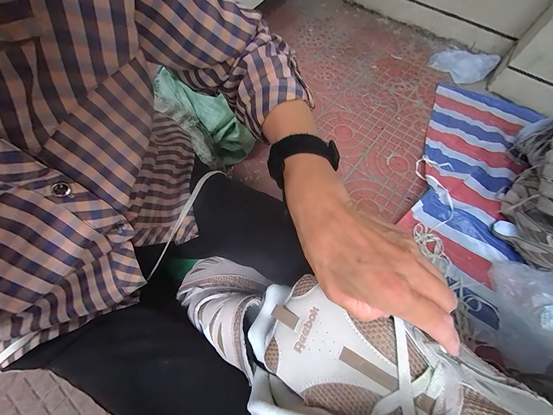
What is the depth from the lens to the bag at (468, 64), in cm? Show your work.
Edge pixels: (429, 59), (494, 68)
Real size parallel to the image plane ~ 30.9 cm
Size in the image = sqrt((494 - 429)**2 + (68 - 59)**2) = 66 px
Focal length ~ 230 px
Depth = focal length * real size / size in the image = 230 * 30.9 / 66 = 107.7 cm
